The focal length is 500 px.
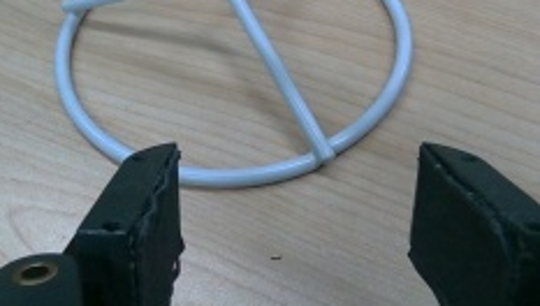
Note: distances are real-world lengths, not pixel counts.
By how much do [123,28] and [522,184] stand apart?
0.154 meters

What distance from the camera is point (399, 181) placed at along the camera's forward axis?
0.159 meters

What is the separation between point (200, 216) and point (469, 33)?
125 mm

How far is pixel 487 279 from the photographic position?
0.077 m

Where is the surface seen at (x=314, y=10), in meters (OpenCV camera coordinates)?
(0.018, -0.058, 0.203)

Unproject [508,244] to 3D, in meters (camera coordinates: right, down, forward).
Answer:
(0.034, 0.013, 0.073)

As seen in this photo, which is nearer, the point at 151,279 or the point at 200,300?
the point at 151,279

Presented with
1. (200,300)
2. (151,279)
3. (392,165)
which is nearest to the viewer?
(151,279)

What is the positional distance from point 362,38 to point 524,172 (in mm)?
75

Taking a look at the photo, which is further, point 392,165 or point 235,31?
point 235,31

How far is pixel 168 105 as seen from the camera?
177mm

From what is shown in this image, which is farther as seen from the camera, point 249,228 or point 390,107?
point 390,107

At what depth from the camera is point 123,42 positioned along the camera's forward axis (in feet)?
0.638

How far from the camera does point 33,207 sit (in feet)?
0.508

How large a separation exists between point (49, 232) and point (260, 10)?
11.7cm

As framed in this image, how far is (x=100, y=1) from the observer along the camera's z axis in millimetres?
193

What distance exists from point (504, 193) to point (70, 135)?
0.139 m

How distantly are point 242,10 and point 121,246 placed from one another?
12.1cm

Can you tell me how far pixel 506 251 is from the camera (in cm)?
7.3

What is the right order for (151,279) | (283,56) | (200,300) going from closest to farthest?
(151,279) < (200,300) < (283,56)

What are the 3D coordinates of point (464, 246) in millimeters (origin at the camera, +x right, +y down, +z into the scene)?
(32, 15, 84)

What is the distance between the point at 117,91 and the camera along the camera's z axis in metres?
0.181

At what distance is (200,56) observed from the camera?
190 mm
